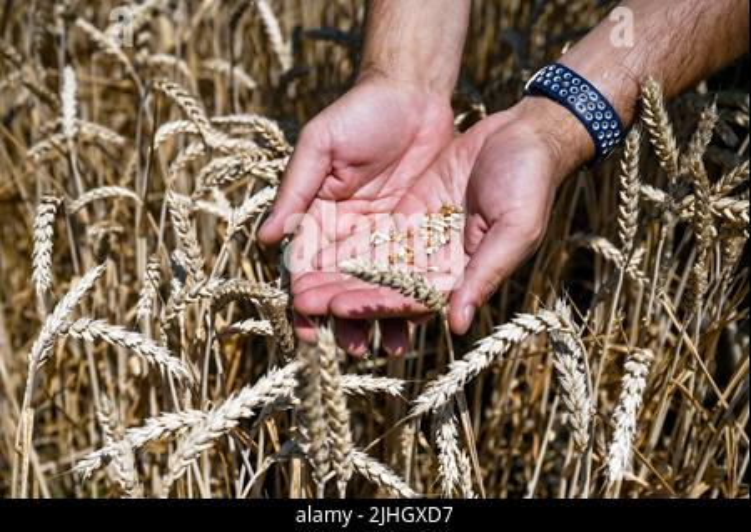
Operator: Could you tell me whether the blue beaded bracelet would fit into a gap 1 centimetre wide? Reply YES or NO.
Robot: NO.
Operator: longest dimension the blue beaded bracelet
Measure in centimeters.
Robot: 7.0
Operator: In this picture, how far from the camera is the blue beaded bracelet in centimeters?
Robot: 98.9
